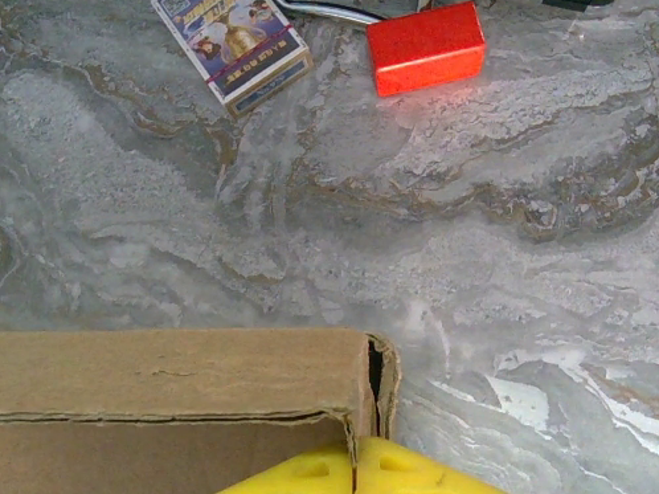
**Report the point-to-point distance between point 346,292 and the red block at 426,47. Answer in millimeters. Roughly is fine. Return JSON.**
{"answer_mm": 139}

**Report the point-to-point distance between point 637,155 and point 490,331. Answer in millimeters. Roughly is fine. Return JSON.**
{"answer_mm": 128}

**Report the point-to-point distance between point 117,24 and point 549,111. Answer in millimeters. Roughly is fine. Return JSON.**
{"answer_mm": 277}

